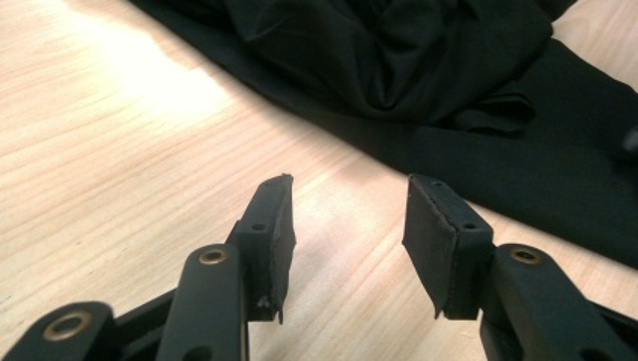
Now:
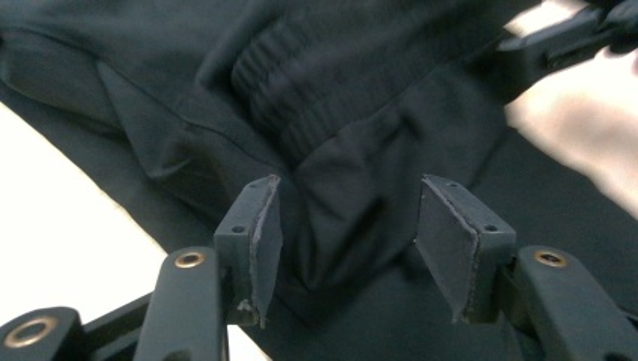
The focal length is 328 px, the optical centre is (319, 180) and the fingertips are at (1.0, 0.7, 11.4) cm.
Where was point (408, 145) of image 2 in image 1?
[463, 24]
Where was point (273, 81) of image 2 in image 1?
out of view
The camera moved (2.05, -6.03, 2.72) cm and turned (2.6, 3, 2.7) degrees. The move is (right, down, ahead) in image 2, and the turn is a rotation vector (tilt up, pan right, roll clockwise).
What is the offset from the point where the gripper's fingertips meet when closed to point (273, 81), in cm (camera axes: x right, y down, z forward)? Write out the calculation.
In image 1: out of view, so can't triangulate
Depth ≈ 15.3 cm
Right of the camera = (x − centre x) × depth ÷ focal length = (273 − 319) × 15.3 ÷ 328 = -2.1 cm
Down from the camera = (y − centre y) × depth ÷ focal length = (81 − 180) × 15.3 ÷ 328 = -4.6 cm
Offset = (right, down, depth) − fingertips = (-2.1, -4.6, 15.3) − (1.0, 0.7, 11.4) = (-3.1, -5.3, 3.9) cm
Between the fingers? no
